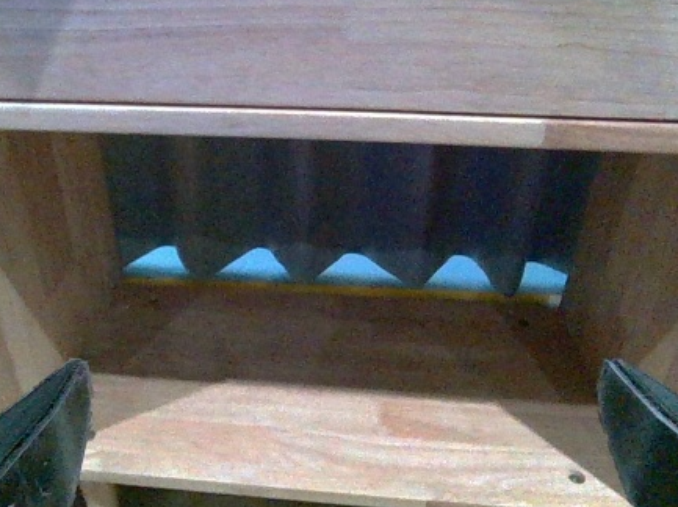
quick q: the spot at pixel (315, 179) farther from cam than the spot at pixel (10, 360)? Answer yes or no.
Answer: yes
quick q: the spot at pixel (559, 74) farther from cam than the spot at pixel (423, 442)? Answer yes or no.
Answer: no
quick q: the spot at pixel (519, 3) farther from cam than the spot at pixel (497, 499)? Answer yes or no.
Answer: no
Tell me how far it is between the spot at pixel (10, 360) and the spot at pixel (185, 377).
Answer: approx. 19.3 cm
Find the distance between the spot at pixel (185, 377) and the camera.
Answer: approx. 67.0 cm
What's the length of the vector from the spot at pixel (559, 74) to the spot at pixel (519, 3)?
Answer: approx. 4.5 cm
